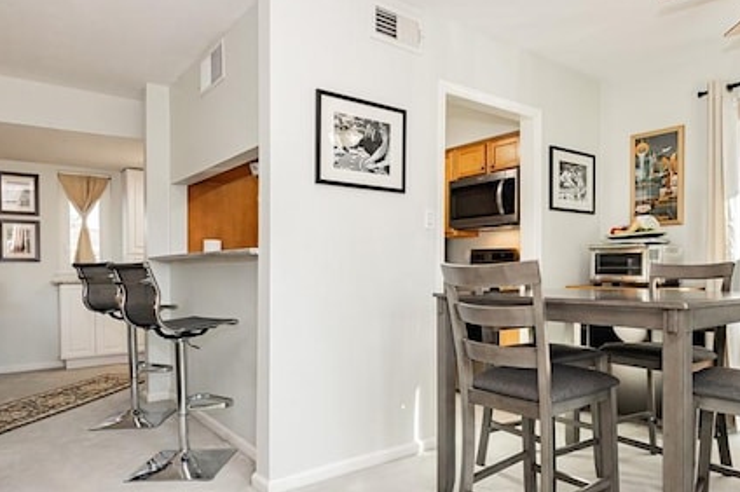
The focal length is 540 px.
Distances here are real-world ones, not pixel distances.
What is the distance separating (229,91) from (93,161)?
10.0 ft

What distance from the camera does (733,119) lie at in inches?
141

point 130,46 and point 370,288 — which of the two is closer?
point 370,288

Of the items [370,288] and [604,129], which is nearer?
[370,288]

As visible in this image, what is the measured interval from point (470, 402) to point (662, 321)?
0.72 m

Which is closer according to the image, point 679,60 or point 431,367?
point 431,367

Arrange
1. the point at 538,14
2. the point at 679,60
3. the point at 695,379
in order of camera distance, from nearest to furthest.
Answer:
the point at 695,379 → the point at 538,14 → the point at 679,60

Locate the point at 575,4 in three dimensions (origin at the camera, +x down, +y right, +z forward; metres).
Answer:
(-1.36, 1.16, 3.08)

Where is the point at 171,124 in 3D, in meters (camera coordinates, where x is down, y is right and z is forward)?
(-0.94, -1.56, 4.34)

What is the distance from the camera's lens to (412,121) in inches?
121

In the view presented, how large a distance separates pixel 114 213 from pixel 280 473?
187 inches

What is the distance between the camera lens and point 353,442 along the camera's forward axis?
2718 mm

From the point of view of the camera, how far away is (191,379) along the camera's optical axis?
3.88 metres

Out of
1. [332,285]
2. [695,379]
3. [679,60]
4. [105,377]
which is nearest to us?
[695,379]

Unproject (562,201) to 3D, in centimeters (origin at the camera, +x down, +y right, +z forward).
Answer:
(-32, 144, 398)

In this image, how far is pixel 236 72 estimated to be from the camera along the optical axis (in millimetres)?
3243

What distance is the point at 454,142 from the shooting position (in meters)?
4.81

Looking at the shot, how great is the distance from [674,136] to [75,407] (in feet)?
15.9

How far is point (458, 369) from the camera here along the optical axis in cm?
220

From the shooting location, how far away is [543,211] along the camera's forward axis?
152 inches

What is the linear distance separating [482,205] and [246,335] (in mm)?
2090

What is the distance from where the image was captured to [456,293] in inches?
80.0

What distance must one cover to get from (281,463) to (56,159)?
14.8ft
